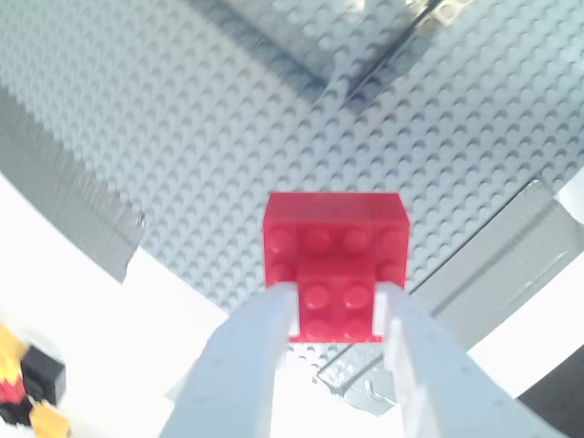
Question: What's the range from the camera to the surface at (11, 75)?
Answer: Approximately 9.0 inches

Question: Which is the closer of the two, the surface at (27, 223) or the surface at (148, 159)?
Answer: The surface at (148, 159)

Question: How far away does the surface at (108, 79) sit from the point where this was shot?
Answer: Approximately 8.6 inches

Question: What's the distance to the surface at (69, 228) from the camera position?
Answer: Approximately 10.3 inches

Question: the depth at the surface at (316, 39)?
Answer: Approximately 7.5 inches

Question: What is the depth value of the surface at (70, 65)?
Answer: Approximately 8.6 inches

